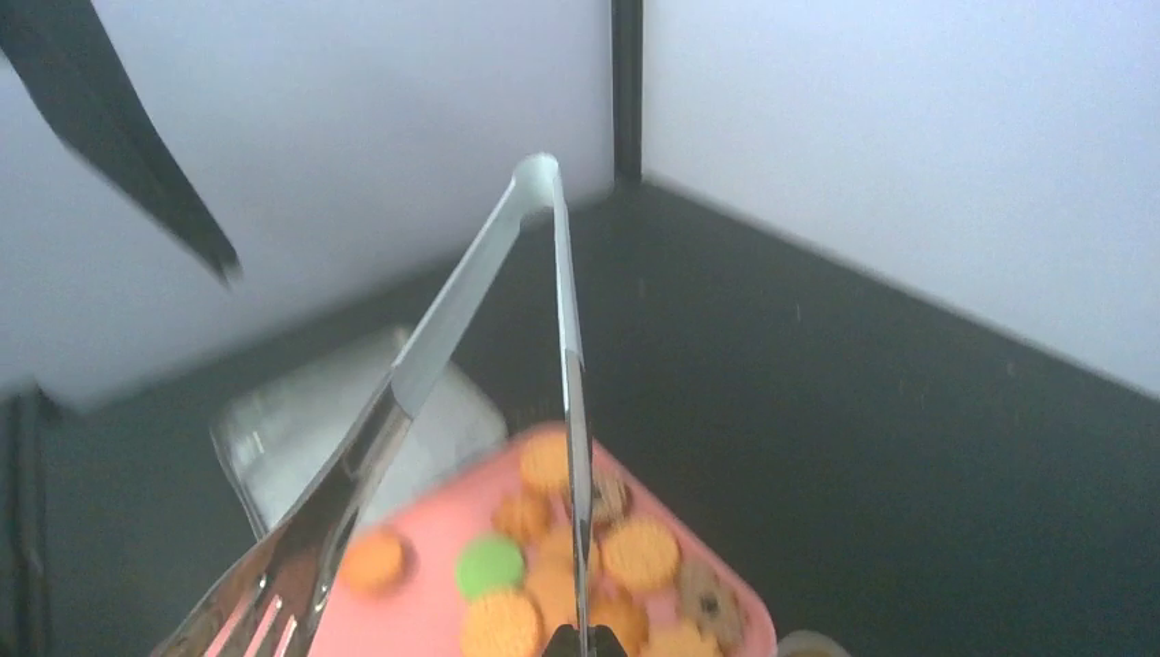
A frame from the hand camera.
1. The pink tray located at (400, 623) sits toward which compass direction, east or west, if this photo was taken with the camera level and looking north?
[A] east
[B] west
[B] west
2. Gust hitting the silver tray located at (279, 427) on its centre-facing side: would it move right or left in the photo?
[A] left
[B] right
[A] left
